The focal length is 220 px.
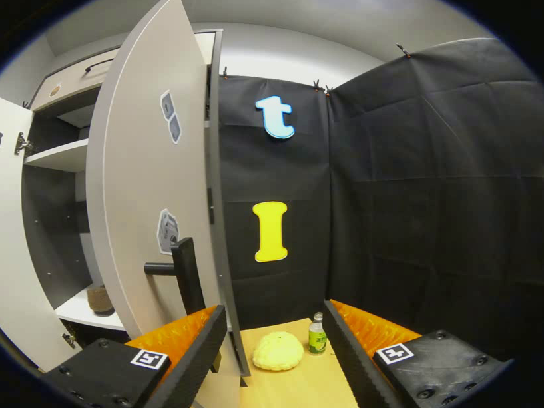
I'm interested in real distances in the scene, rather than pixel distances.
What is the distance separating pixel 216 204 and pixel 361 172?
0.84 metres

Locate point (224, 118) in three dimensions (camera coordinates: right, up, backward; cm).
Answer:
(-23.0, 47.2, -94.8)

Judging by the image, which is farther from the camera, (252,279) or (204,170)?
(252,279)

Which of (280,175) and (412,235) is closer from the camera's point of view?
(412,235)

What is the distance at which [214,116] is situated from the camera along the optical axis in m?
0.34

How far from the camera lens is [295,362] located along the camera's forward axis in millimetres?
519

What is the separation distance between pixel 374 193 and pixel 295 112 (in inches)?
25.76

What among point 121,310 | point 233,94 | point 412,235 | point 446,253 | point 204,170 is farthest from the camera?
point 233,94

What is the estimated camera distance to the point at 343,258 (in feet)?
3.62

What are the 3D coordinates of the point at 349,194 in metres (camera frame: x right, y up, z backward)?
(0.403, 0.057, -1.063)

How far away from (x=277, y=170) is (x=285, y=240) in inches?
16.19

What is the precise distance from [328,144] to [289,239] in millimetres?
664

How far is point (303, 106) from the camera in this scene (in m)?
1.12

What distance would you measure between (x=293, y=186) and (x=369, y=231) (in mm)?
465

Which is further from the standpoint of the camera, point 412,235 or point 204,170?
point 412,235

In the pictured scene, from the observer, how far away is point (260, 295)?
3.410 feet

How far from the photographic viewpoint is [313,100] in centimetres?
114.7

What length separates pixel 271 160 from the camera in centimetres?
105.5

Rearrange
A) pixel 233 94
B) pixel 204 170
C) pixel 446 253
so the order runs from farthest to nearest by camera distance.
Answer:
pixel 233 94 > pixel 446 253 > pixel 204 170

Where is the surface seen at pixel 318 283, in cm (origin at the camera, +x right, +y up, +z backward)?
(28.6, -54.3, -119.4)

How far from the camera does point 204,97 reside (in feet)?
1.09

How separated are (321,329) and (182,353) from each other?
0.67 metres

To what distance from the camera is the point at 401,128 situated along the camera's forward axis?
70.6 cm
